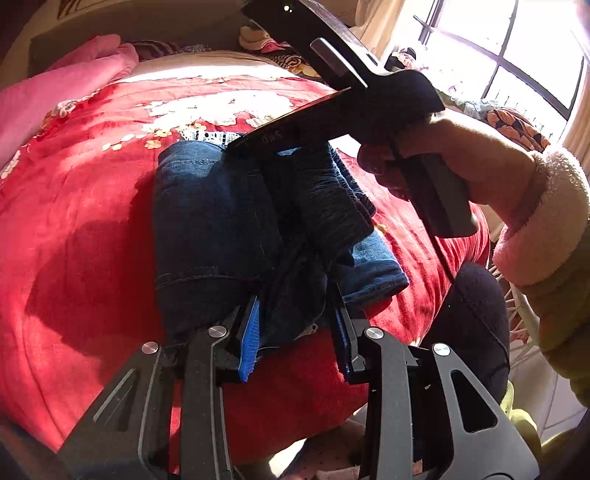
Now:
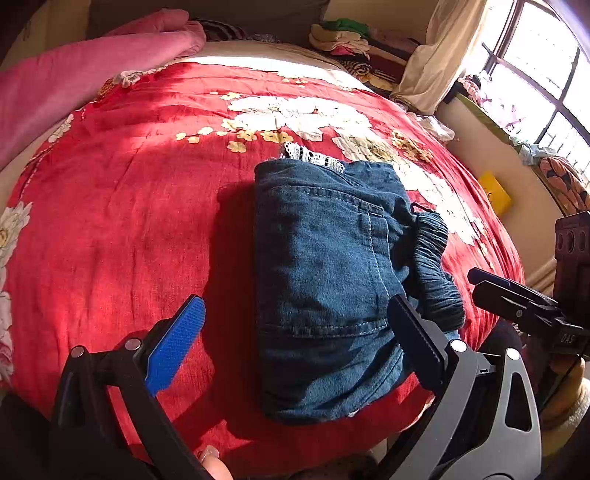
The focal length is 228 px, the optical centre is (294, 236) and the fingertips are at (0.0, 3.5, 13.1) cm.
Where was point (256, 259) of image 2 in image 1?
[154, 226]
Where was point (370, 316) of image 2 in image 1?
[249, 257]
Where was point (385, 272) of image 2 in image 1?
[264, 217]
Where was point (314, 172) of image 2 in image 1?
[202, 148]
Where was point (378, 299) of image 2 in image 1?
[255, 240]
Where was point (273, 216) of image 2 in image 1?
[163, 185]
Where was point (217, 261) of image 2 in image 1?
[130, 237]
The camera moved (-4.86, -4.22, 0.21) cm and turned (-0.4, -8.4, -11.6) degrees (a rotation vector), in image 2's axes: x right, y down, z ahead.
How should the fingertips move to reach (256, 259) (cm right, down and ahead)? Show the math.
Same point in image 1: (154, 226)
Lens distortion: too large to triangulate
Estimated depth ≈ 14.9 cm
Right of the camera = (x − centre x) × depth ÷ focal length = (256 − 294) × 14.9 ÷ 228 = -2.5 cm
Down from the camera = (y − centre y) × depth ÷ focal length = (259 − 236) × 14.9 ÷ 228 = 1.5 cm
From the fingertips = (right, down, depth) − fingertips = (-2.5, 1.5, 14.9) − (0.0, 3.5, 13.1) = (-2.5, -2.0, 1.8) cm
If I closed now, would that point be between the fingertips? no
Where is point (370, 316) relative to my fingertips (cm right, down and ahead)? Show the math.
Same point in image 1: (249, 257)
Lens distortion: too large to triangulate
Estimated depth ≈ 11.9 cm
Right of the camera ≈ 4.3 cm
Down from the camera ≈ 4.6 cm
From the fingertips = (right, down, depth) − fingertips = (4.3, 4.6, 11.9) − (0.0, 3.5, 13.1) = (4.3, 1.1, -1.2) cm
If I closed now, would that point be between the fingertips? maybe
